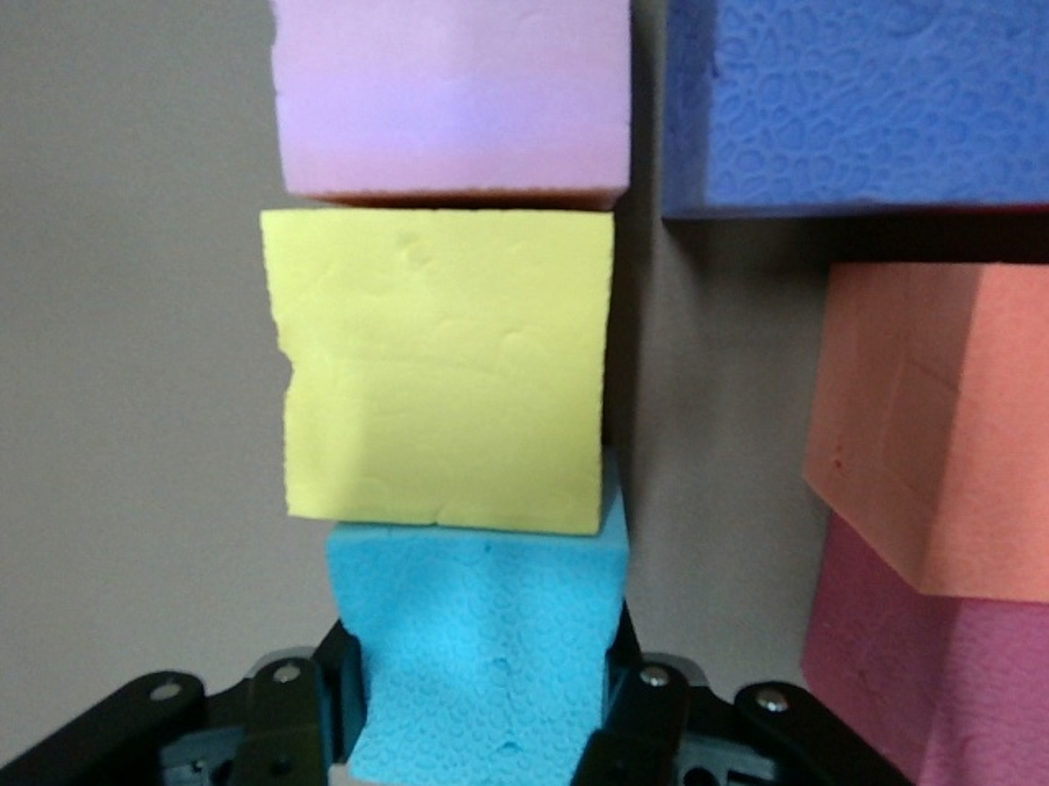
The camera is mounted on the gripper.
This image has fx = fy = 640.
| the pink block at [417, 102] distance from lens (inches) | 4.1 |
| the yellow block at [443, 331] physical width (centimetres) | 5.6 |
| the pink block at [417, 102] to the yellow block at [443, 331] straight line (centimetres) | 3.8 |
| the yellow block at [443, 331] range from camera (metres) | 0.113 |
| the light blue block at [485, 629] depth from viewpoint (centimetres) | 12.4 |
